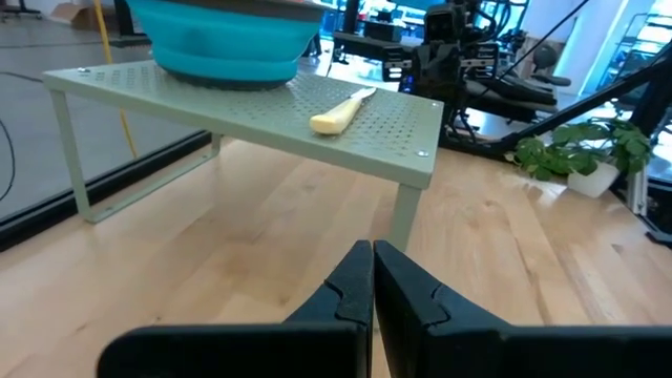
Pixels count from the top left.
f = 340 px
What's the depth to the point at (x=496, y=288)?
About 36.1 cm
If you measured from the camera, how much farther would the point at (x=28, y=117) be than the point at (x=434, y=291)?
About 252.1 cm
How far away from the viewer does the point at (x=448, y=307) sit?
About 6.4 cm
